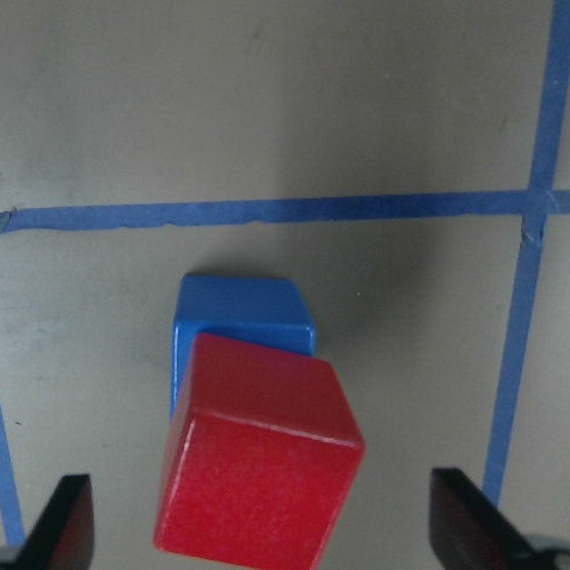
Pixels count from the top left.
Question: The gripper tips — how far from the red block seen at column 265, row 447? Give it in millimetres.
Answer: 19 mm

